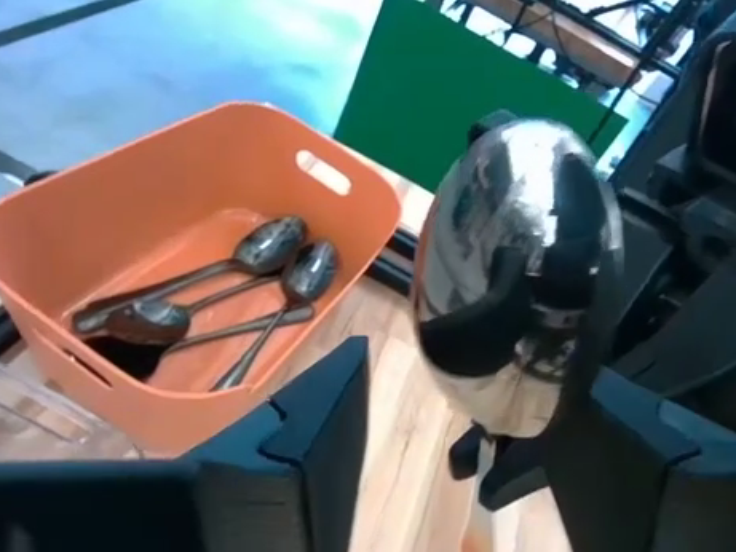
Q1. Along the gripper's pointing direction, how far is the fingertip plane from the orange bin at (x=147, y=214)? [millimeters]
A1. Still 319 mm.

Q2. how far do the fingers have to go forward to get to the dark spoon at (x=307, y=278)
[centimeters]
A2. 35.0 cm ahead.

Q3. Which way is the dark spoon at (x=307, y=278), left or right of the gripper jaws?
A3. Left for the dark spoon at (x=307, y=278).

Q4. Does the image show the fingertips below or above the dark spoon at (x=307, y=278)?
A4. In the image, the fingertips are below the dark spoon at (x=307, y=278).

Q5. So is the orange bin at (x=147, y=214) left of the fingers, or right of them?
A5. My answer: left.

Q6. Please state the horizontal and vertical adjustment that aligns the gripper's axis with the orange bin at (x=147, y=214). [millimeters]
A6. The gripper should go 219 mm left and 46 mm down.

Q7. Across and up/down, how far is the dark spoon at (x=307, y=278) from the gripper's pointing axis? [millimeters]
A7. The alignment correction needed for the dark spoon at (x=307, y=278) in the gripper's frame is 96 mm left and 115 mm down.

